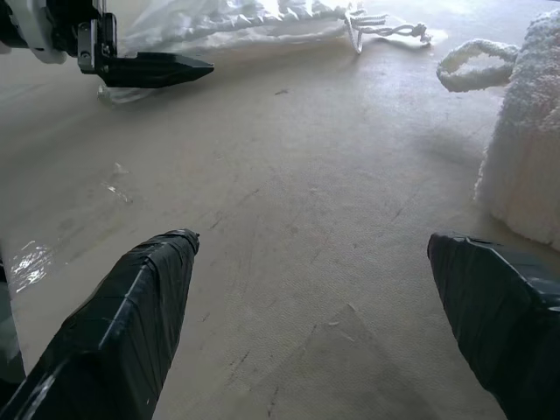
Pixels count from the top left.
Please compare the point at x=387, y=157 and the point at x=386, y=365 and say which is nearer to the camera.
The point at x=386, y=365.

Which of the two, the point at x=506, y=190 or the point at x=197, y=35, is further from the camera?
That would be the point at x=197, y=35.

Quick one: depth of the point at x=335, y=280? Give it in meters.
I'd estimate 0.125 meters.

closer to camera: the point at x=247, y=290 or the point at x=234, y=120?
Should be the point at x=247, y=290.

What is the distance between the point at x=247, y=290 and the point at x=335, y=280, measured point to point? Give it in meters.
Around 0.033 meters.

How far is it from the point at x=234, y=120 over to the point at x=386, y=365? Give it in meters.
approx 0.157 meters

